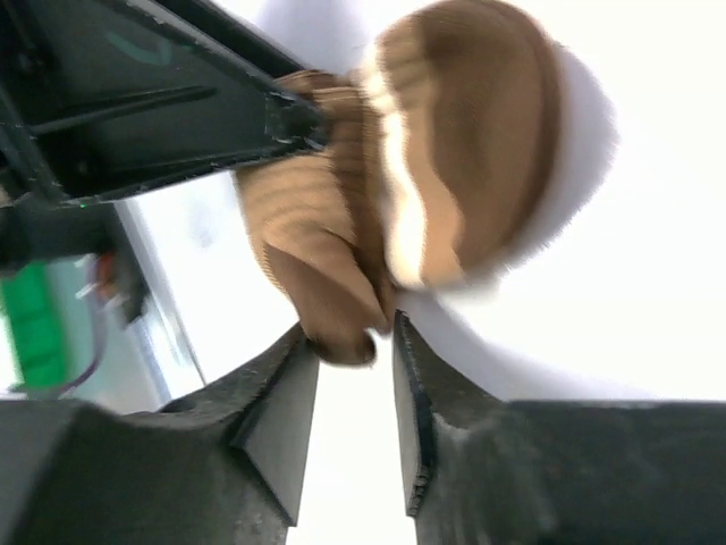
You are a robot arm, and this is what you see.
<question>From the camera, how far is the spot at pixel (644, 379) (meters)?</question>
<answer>Approx. 0.105 meters</answer>
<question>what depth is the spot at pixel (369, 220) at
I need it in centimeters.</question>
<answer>Approx. 13.9 centimeters</answer>
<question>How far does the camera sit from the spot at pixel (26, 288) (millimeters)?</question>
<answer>Approx. 634 millimeters</answer>
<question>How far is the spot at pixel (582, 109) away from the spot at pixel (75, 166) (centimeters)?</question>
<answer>Approx. 14.4 centimeters</answer>
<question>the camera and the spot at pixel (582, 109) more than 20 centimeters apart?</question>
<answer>No</answer>
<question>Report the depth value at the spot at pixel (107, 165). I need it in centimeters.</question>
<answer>Approx. 13.9 centimeters</answer>
